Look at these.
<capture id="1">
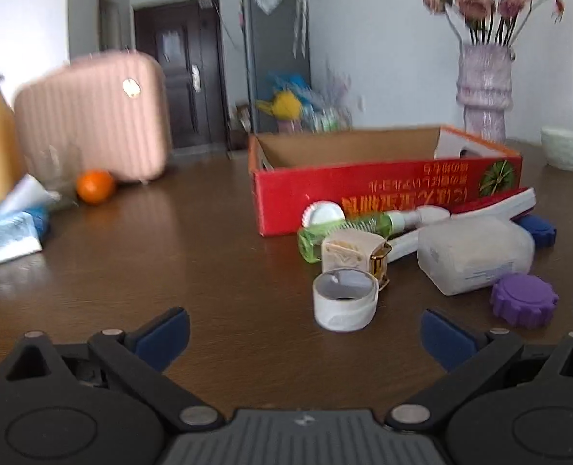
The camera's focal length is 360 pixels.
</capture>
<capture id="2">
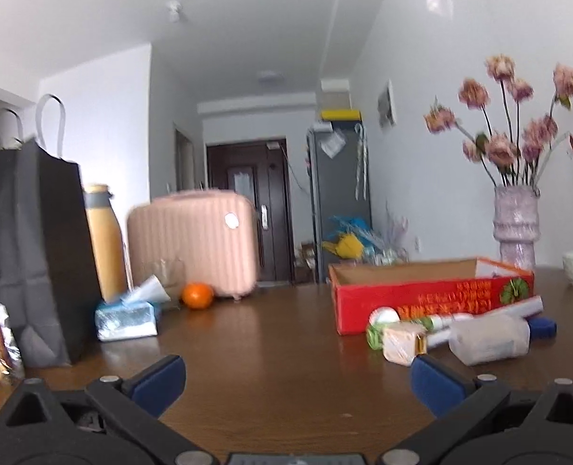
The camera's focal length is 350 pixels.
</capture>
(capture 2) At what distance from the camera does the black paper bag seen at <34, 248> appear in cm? Roughly 38.6 centimeters
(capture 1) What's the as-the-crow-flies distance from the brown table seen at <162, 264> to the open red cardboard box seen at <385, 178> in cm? Roughly 24.0 centimeters
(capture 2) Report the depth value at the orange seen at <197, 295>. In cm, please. Roughly 68.8 centimeters
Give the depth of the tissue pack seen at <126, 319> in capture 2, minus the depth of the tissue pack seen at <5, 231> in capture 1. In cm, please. 16.1 centimeters
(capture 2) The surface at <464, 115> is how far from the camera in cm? Roughly 138.4 centimeters
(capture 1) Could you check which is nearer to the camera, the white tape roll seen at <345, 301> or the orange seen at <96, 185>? The white tape roll
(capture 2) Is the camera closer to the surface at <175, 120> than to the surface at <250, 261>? No
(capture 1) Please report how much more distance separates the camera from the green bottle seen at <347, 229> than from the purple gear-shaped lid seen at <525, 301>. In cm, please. Roughly 8.0 centimeters
